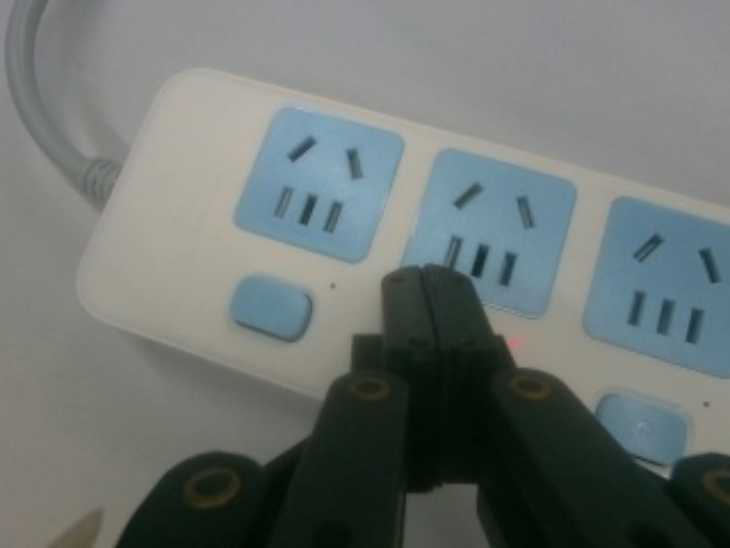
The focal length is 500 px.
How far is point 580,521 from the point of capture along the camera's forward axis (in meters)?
0.05

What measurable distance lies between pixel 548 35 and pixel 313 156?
0.302 feet

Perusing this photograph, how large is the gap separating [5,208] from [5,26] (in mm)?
68

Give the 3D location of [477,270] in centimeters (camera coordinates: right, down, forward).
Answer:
(2.6, -0.1, 11.2)

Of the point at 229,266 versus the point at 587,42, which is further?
the point at 587,42

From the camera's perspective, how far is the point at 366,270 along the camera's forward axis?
0.12 m

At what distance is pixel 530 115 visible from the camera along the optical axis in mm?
151

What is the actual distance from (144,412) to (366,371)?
0.295ft

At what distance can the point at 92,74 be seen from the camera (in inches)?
6.56

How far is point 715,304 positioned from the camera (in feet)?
0.35

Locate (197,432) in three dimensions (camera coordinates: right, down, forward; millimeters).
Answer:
(-47, 44, 140)

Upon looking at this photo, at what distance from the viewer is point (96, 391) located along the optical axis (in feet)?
0.47

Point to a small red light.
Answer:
(512, 343)

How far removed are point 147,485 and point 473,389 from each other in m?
0.11

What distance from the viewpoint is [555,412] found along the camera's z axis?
0.212 feet

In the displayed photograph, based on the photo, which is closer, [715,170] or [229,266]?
[229,266]

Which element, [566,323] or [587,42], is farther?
[587,42]

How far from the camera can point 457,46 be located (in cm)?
15.8
